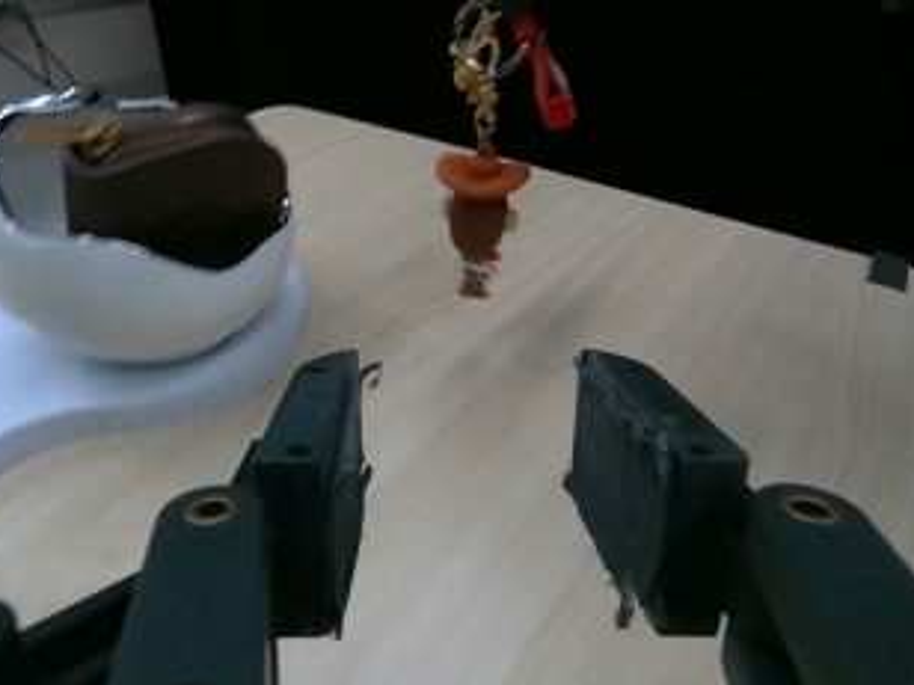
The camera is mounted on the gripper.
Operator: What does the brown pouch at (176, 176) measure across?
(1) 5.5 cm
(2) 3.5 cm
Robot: 1
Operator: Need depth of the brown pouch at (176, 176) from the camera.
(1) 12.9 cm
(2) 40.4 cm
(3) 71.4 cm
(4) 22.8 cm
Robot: 4
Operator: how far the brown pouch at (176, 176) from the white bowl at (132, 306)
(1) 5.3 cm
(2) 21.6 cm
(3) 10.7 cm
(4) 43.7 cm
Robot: 1
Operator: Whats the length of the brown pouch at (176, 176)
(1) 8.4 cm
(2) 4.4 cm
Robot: 1
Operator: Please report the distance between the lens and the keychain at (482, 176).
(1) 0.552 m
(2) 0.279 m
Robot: 2
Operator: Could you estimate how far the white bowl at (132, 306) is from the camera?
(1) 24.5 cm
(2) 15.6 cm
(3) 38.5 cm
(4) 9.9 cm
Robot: 1
